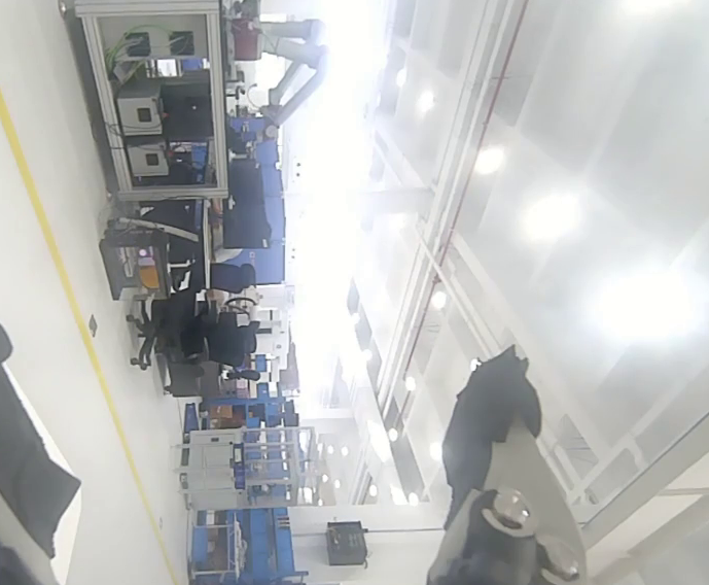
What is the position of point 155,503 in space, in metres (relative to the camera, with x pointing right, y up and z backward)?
(-1.908, -2.035, -3.896)

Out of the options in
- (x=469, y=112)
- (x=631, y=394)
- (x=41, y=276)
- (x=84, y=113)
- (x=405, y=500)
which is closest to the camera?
(x=41, y=276)

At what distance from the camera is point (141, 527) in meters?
3.395

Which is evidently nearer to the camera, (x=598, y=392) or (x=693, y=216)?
(x=693, y=216)

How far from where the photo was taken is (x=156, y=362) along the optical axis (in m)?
4.301

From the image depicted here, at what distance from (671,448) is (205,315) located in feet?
14.750

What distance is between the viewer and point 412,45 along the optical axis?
7.050 meters

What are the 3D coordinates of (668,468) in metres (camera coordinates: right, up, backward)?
(2.800, -1.690, -4.886)

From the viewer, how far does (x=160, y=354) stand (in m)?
4.335

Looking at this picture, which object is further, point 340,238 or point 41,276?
point 340,238

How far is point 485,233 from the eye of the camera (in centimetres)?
674.7

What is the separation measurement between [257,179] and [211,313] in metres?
1.274

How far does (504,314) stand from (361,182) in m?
2.804

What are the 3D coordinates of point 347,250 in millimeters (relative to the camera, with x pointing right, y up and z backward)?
(-206, 586, -7277)

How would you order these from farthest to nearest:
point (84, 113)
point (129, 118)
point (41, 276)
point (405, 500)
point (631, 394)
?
point (405, 500)
point (631, 394)
point (129, 118)
point (84, 113)
point (41, 276)

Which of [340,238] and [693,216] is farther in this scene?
[340,238]

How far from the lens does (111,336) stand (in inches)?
115.12

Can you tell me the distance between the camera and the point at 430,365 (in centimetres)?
755.0

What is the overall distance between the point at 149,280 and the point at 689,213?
453.9 centimetres

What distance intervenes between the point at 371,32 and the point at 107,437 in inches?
242.23

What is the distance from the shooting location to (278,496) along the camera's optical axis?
560.1 centimetres

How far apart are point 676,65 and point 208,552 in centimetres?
683.6

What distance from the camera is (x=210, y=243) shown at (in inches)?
136.98
